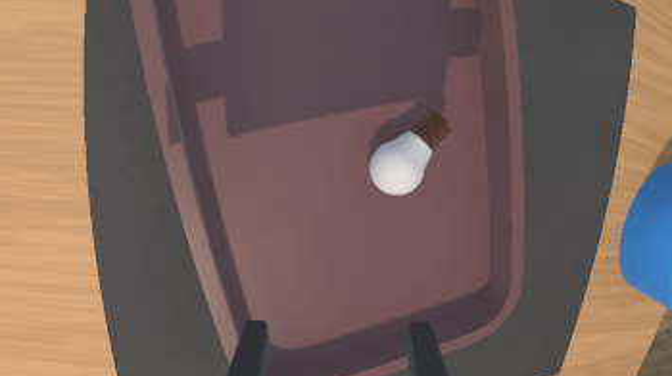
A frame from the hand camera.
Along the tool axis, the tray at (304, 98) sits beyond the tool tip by 10 centimetres.
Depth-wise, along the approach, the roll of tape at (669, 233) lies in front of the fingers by 12 centimetres.
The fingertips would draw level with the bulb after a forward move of 9 centimetres.
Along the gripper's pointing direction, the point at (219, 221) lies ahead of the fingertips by 8 centimetres.
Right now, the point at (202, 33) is 13 centimetres from the gripper tips.
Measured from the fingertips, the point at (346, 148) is 10 centimetres away.
